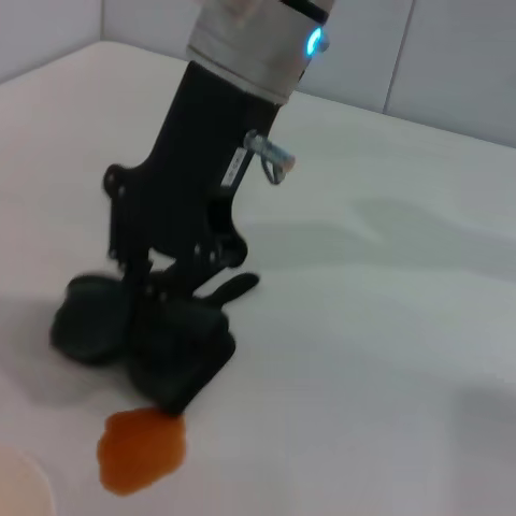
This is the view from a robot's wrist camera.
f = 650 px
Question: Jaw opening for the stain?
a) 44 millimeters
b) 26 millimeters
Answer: a

